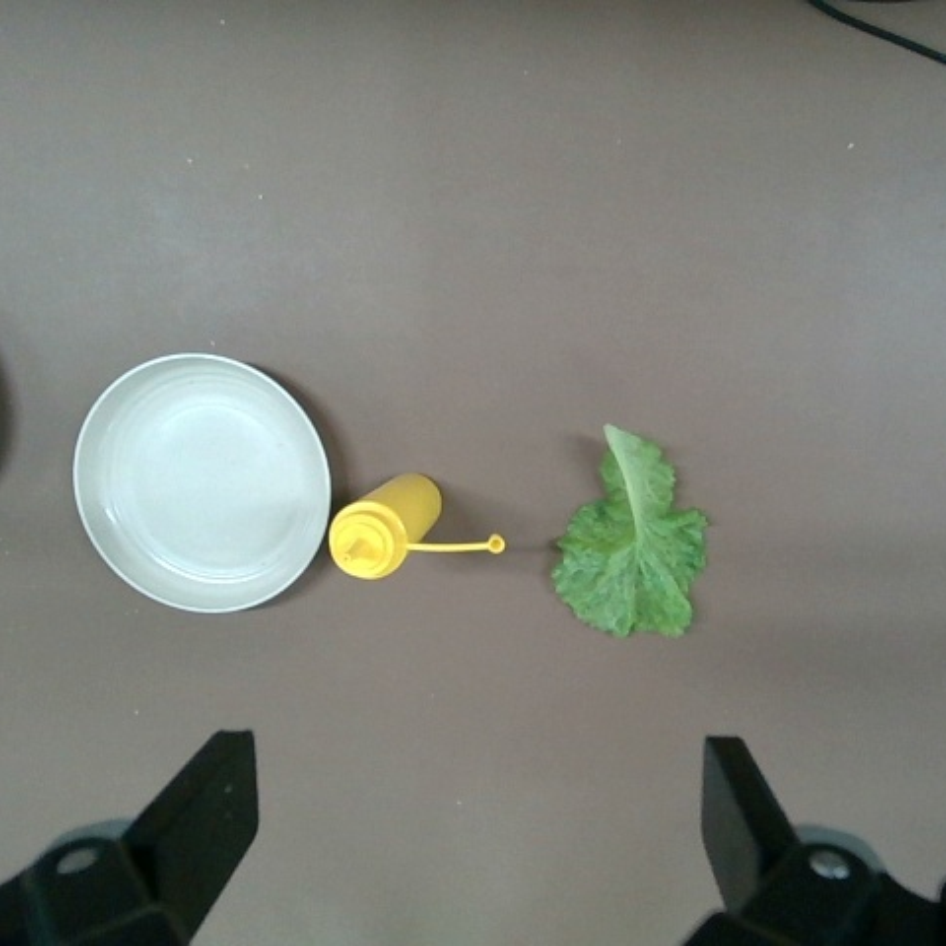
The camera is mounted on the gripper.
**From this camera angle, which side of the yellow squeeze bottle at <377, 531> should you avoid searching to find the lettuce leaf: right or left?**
Left

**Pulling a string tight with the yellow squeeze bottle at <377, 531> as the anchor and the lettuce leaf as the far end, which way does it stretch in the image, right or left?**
Right

